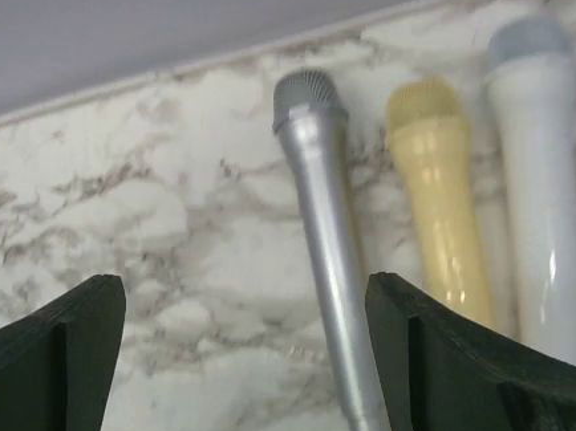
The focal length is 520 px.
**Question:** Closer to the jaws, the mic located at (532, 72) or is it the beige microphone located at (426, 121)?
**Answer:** The beige microphone

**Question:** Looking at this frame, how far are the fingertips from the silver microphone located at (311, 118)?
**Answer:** Approximately 195 millimetres

